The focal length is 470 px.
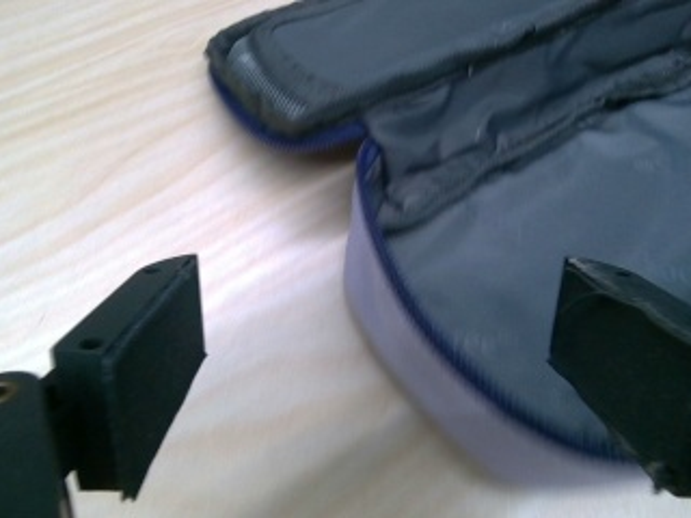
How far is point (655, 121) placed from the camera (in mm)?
202

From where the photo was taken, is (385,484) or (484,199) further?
(484,199)

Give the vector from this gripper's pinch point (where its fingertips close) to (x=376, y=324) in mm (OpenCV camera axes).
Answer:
(2, 13, 34)

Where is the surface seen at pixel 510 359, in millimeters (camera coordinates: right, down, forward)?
(52, 32, 148)

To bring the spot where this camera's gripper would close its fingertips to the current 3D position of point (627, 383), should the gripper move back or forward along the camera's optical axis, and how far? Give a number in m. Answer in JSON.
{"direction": "back", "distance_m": 0.034}

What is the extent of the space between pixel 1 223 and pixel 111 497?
0.369 ft

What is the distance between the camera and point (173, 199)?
0.584 feet

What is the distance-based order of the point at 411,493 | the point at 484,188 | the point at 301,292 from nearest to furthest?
the point at 411,493 < the point at 301,292 < the point at 484,188

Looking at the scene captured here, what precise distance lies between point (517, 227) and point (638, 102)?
92mm

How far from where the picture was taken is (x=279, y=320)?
0.515 feet

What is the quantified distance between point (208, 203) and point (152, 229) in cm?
2.3

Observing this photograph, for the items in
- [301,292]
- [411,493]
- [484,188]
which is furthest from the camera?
[484,188]

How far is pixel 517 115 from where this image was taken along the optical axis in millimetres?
188

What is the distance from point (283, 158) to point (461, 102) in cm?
7.1

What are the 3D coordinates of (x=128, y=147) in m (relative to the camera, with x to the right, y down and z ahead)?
(-0.089, -0.045, 0.189)

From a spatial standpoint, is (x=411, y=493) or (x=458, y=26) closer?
(x=411, y=493)

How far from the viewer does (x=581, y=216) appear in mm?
180

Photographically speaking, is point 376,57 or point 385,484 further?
point 376,57

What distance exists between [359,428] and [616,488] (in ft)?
0.250

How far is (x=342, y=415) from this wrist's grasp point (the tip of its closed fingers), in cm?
5.1

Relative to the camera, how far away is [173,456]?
13.7cm

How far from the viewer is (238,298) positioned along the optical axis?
16.0cm

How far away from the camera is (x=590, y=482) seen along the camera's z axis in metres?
0.137

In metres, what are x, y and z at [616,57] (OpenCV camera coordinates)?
(0.117, -0.087, 0.204)

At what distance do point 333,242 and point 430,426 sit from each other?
0.070m

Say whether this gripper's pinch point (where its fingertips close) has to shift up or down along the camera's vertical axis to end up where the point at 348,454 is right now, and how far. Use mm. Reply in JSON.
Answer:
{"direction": "down", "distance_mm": 51}

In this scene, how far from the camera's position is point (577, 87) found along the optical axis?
0.654ft
